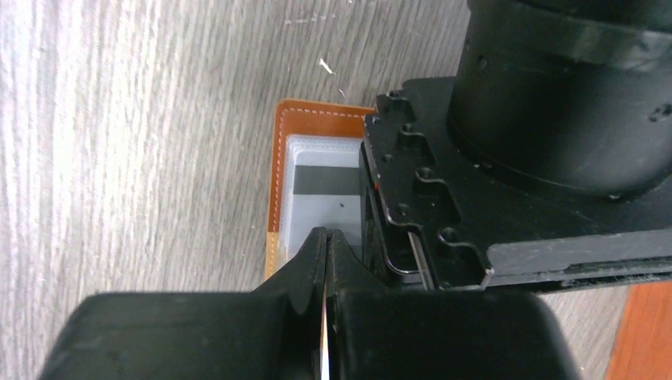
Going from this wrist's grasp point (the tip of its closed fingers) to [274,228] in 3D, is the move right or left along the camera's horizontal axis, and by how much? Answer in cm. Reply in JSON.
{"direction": "left", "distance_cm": 2.3}

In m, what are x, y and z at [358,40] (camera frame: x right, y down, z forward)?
(0.011, -0.062, 0.138)

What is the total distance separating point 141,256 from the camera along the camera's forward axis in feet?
0.471

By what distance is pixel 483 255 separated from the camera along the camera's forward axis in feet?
0.235

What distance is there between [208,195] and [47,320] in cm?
8.6

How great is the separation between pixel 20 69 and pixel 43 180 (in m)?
0.039

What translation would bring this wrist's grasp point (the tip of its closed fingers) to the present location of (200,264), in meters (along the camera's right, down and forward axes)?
(-0.055, 0.013, 0.003)

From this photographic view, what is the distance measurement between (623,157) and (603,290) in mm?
228

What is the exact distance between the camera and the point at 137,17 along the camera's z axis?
11.5cm

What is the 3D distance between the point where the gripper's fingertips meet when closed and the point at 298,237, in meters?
0.012

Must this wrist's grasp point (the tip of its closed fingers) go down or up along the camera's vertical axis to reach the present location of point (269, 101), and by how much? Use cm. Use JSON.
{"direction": "up", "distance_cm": 5.5}

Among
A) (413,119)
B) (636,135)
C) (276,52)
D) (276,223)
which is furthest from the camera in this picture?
(276,223)

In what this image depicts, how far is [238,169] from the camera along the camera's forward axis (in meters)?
0.142

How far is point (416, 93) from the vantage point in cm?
11.6

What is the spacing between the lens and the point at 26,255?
13.1cm

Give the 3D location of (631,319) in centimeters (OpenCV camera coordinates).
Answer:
(22.0, 9.2, 24.9)

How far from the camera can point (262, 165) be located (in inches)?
5.69

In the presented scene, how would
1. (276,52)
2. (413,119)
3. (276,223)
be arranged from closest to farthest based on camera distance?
(413,119), (276,52), (276,223)

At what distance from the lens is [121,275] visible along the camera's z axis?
0.144 meters

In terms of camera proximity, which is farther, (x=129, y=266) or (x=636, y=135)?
(x=129, y=266)

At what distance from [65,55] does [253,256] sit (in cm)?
10.2

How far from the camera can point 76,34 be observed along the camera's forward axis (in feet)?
0.369

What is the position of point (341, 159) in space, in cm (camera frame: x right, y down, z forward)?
(0.4, -1.5, 14.4)

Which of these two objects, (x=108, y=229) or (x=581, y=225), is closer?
(x=581, y=225)

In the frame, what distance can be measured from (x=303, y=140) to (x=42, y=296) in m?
0.124

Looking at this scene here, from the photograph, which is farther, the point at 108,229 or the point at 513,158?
the point at 108,229

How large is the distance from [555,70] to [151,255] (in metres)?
0.152
